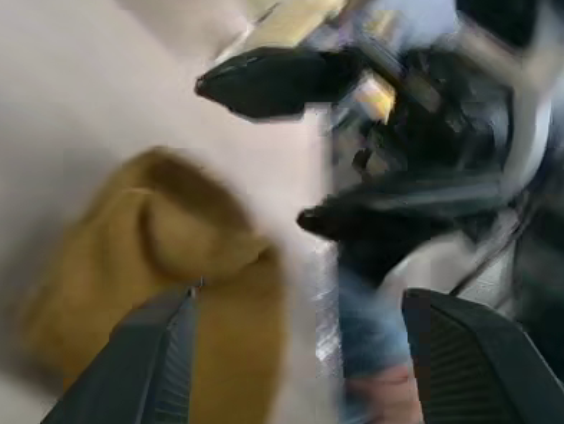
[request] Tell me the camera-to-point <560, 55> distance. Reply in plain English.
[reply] 20.5 cm.
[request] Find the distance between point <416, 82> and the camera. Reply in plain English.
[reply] Approximately 22.0 cm.
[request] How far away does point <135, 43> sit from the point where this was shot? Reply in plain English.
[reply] About 34.1 cm from the camera.
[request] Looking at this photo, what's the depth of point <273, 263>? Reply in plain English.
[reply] That's 21.5 cm.
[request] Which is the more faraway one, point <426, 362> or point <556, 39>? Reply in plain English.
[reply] Point <556, 39>, I'd say.
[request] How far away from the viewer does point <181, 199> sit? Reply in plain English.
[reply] 21.7 cm.
